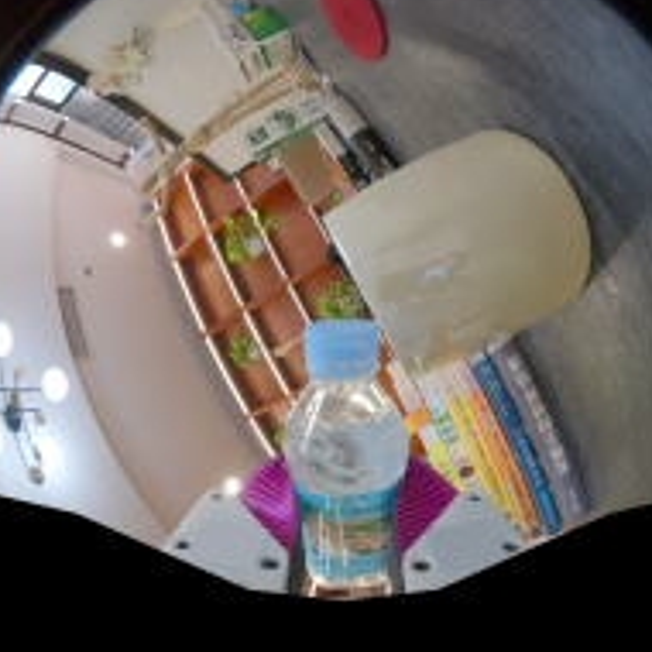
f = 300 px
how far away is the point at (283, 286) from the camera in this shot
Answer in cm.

228.4 centimeters

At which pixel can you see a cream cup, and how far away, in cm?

(461, 248), 8.1 centimeters

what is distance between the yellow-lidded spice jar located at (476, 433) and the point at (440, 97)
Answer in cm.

Not in view

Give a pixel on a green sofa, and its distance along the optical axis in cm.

Not in view

